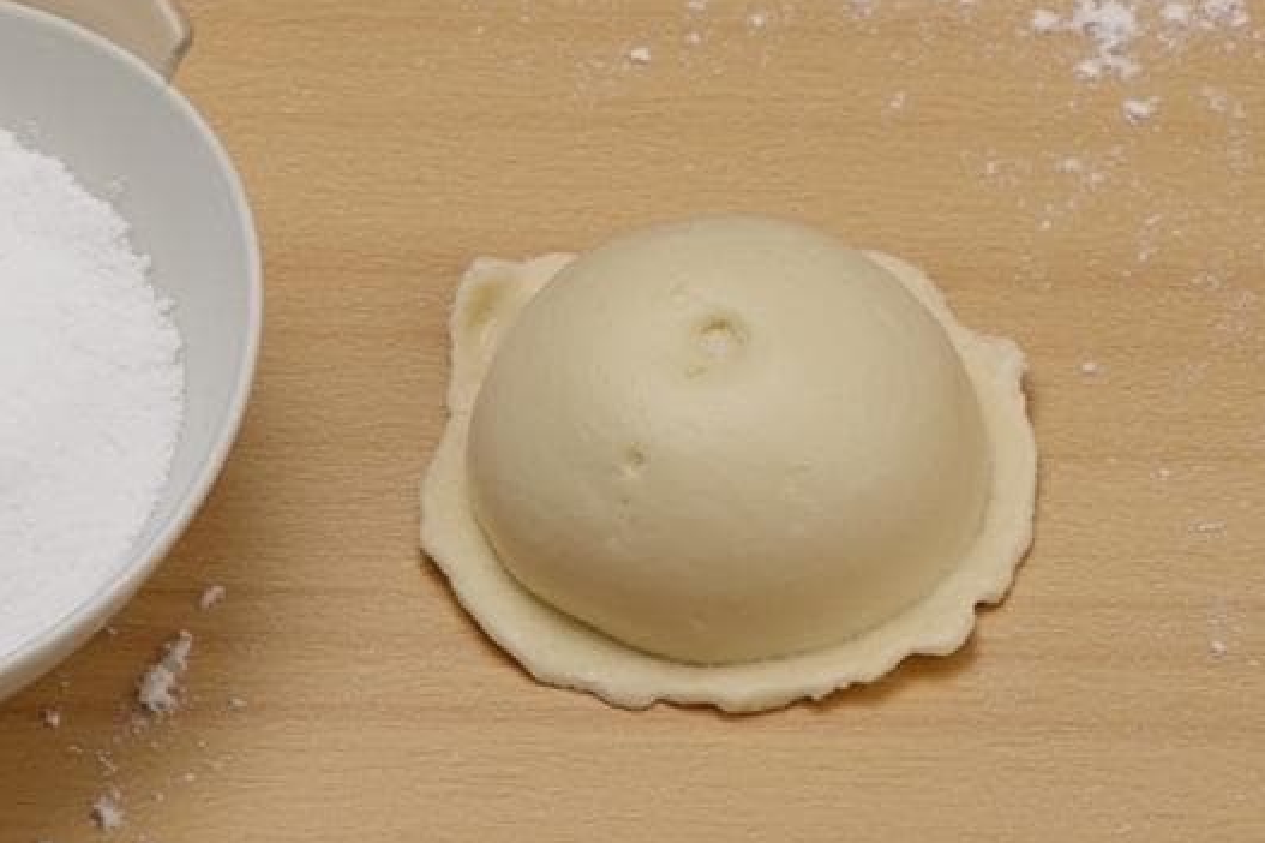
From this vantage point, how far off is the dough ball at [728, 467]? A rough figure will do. 37 inches
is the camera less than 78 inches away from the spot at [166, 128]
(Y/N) Y
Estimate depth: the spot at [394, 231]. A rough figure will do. 39 inches
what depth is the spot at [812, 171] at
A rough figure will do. 40 inches
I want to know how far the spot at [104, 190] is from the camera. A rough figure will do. 38 inches
